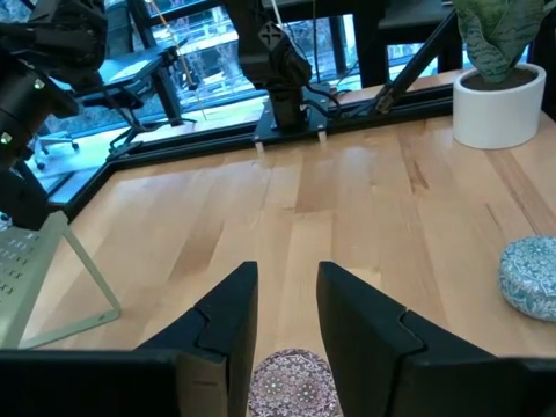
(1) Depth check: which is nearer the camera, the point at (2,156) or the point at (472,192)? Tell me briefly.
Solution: The point at (2,156) is in front.
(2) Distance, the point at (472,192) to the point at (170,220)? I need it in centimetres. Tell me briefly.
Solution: It comes to 39.5 cm.
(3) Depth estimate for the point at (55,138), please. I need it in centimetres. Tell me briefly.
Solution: 369.7 cm, roughly.
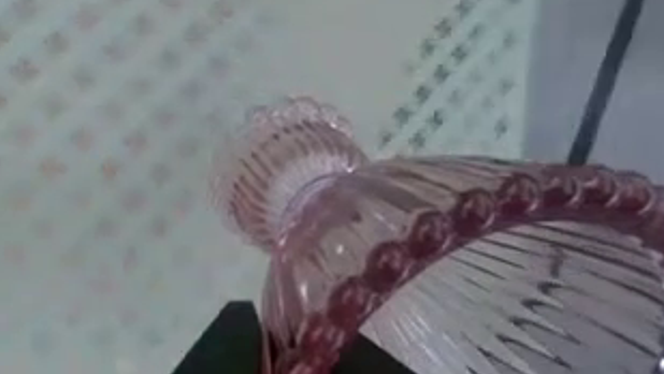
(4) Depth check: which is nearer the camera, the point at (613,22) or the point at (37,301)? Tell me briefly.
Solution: The point at (37,301) is in front.
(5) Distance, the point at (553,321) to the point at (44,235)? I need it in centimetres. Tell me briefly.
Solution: It comes to 11.8 cm.
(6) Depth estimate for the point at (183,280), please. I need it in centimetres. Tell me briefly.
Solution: 19.2 cm, roughly.
